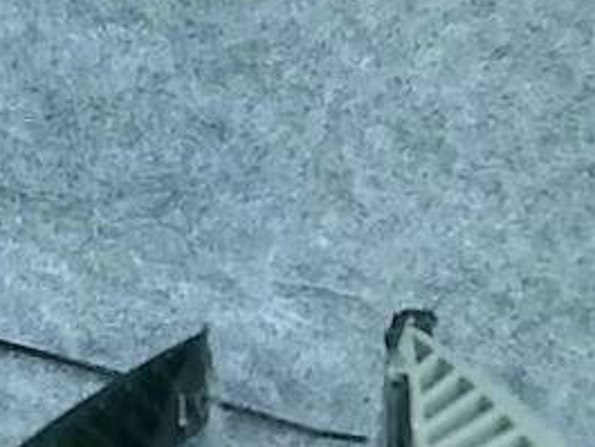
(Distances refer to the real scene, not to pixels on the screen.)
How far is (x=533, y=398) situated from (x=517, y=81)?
0.05 m

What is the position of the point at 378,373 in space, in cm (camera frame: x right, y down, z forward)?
(1.3, 2.4, 16.2)

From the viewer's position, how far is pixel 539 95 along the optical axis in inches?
6.13

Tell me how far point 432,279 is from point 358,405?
2.3 centimetres

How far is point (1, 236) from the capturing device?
6.27 inches

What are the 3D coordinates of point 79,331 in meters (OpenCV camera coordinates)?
(-0.035, 0.017, 0.161)

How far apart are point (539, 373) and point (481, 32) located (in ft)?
0.17

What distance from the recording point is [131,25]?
0.509 feet

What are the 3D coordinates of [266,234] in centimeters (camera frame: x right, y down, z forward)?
(-0.5, 0.2, 15.9)

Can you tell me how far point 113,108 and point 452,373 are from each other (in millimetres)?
69

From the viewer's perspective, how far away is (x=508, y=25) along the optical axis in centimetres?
15.5

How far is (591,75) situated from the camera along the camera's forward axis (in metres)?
0.15

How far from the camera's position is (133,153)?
15.7 cm

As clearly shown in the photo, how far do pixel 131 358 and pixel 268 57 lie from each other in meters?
0.05

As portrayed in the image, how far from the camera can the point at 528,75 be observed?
15.5 centimetres

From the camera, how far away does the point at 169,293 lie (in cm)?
16.0

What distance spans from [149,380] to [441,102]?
0.06 meters

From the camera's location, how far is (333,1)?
154mm
